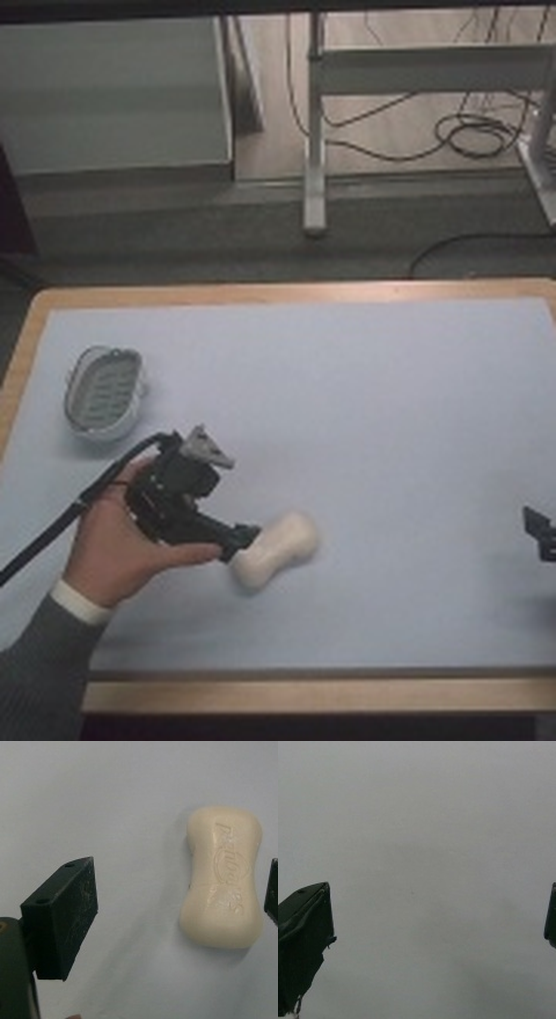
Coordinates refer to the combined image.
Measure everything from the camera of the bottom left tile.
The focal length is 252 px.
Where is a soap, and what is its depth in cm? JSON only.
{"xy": [222, 877], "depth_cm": 15.0}
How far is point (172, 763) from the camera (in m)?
0.204
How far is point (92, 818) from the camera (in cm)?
18.7
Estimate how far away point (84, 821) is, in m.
0.185
